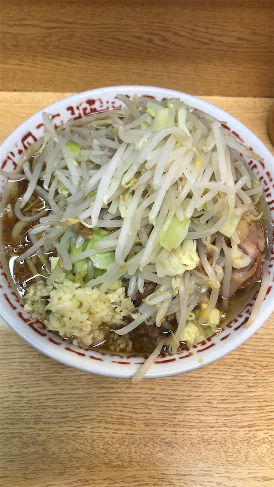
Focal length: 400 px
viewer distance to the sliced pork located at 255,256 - 33 centimetres
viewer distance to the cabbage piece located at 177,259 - 31 centimetres
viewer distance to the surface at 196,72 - 45 centimetres
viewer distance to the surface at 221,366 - 36 centimetres
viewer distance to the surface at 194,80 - 45 centimetres
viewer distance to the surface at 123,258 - 31 centimetres
